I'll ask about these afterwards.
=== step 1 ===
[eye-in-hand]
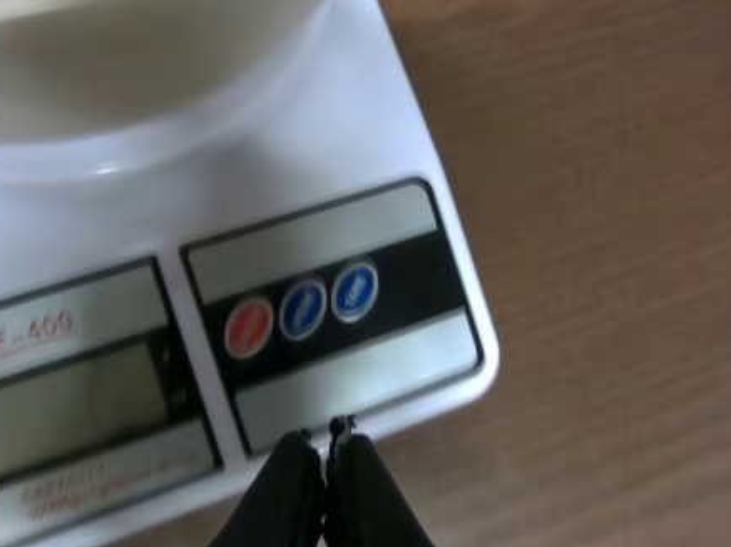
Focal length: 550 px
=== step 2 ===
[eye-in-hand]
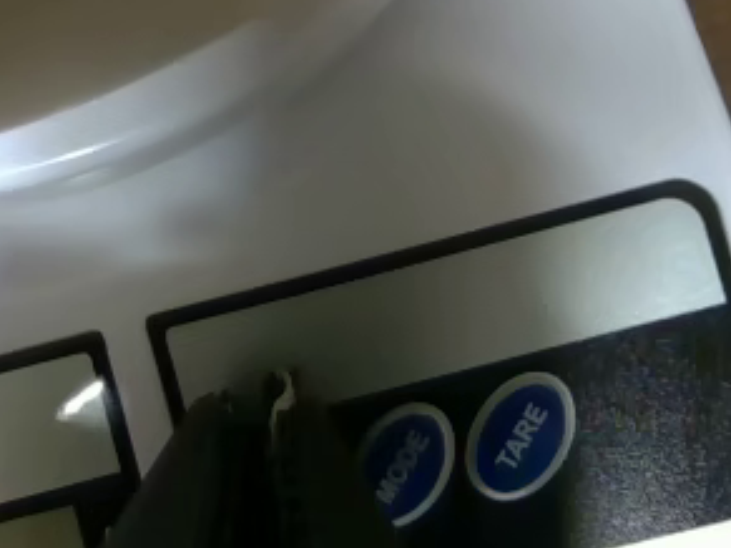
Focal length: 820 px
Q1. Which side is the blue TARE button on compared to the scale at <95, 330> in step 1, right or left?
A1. right

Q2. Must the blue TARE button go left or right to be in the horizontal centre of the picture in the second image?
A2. left

